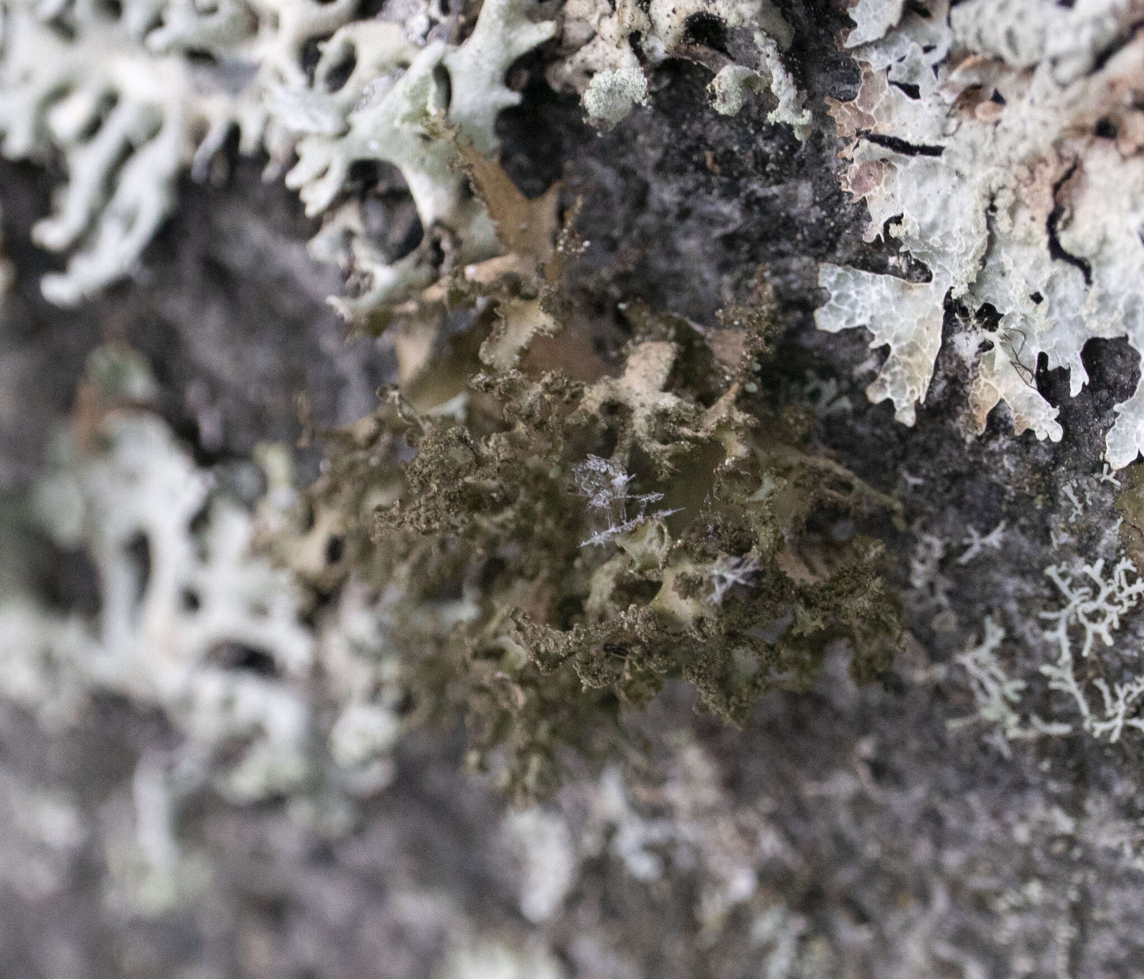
What's the range from the camera to pixel 828,207? Answer: 5.7 cm
How far away does the moss-like green growth sit from the point where this was shot? Answer: 5.6 cm
What's the depth to pixel 1138,368? Answer: 5.3 cm
What's the camera depth reading for pixel 1112,692? Answer: 5.9 cm
How far are the moss-like green growth @ 597,530 and pixel 1112,692 from each other? Answer: 2.3 cm
